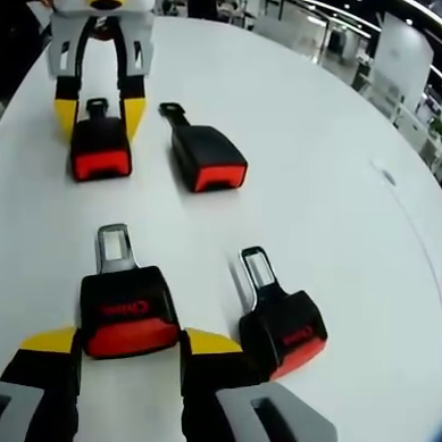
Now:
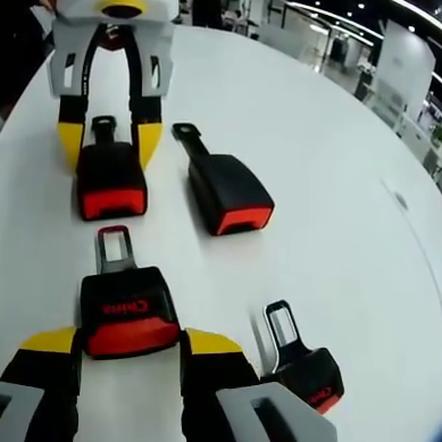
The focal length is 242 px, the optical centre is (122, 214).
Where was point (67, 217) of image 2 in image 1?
[62, 181]
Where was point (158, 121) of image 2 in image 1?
[142, 95]
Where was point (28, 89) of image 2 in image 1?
[27, 78]
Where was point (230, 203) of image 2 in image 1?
[205, 161]
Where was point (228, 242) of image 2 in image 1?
[206, 199]
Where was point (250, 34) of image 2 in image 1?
[247, 26]
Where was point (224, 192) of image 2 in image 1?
[200, 153]
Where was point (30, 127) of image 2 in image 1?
[29, 111]
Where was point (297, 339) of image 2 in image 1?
[274, 282]
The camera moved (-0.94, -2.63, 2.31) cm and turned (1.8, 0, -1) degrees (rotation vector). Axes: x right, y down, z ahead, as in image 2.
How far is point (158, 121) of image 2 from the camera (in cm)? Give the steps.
In image 1: (142, 95)
Lens distortion: too large to triangulate
Depth ≈ 18.6 cm
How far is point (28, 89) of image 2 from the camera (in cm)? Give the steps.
In image 1: (27, 78)
Lens distortion: too large to triangulate
Depth ≈ 38.1 cm
